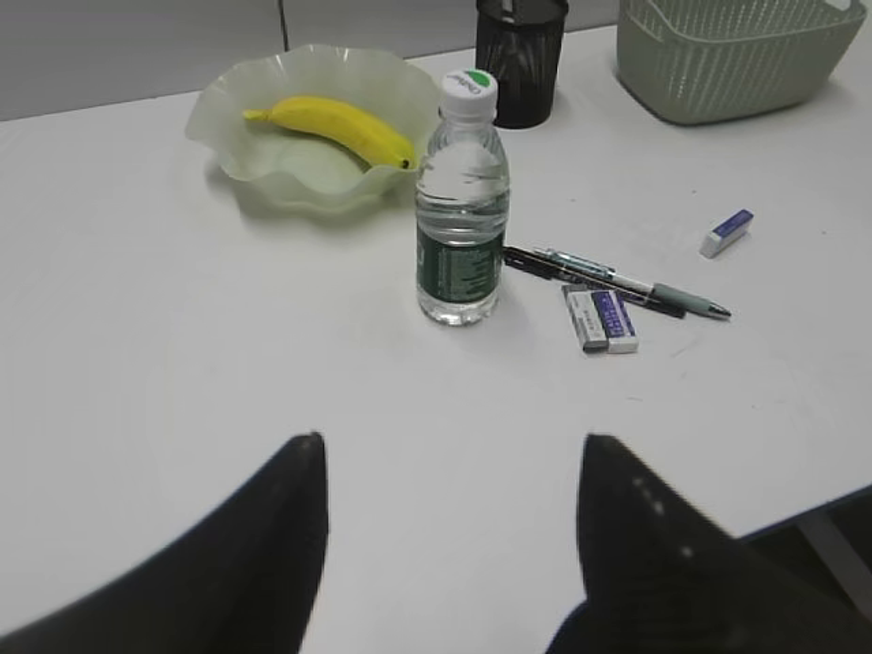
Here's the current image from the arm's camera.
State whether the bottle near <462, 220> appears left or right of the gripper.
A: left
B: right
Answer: B
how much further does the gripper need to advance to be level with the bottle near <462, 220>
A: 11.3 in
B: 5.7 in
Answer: A
